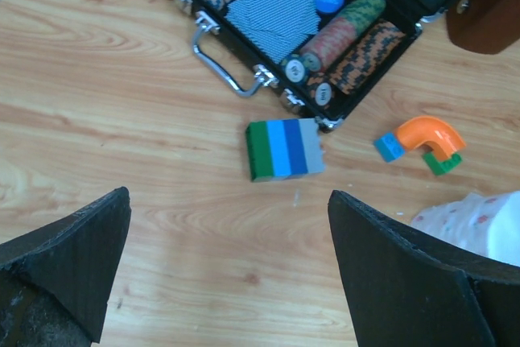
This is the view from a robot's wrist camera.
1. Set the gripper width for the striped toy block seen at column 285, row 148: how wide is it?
8.3 centimeters
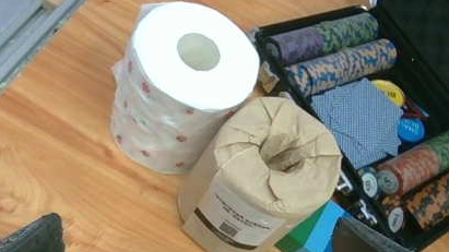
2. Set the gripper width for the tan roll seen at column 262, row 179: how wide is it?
9.1 centimeters
